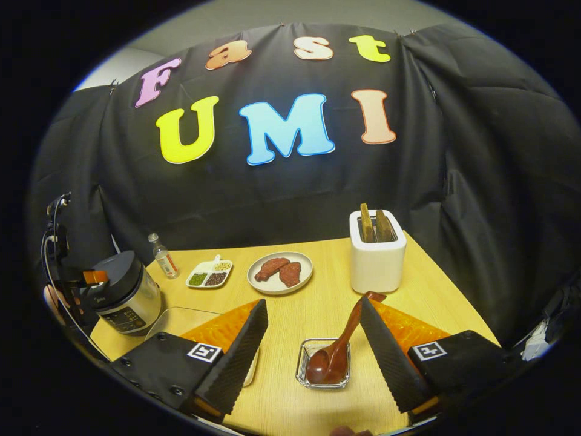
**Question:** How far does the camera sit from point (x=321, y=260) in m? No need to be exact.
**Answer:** approx. 0.62m

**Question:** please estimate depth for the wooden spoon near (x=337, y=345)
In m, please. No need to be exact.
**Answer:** approx. 0.21m

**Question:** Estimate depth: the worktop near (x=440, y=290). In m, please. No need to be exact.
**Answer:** approx. 0.34m

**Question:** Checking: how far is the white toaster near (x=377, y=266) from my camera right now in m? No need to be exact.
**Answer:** approx. 0.38m

